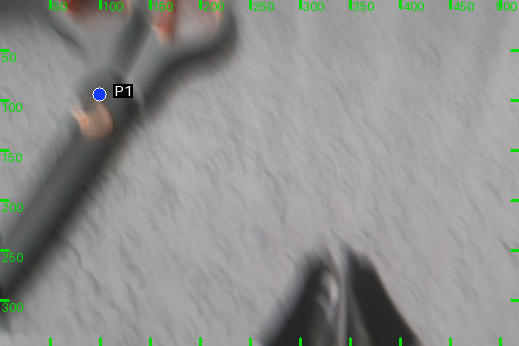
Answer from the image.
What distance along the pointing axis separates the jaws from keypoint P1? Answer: 9.0 centimeters.
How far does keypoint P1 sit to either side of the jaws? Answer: 7.6 centimeters left.
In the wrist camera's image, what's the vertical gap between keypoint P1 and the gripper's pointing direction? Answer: 1.5 centimeters up.
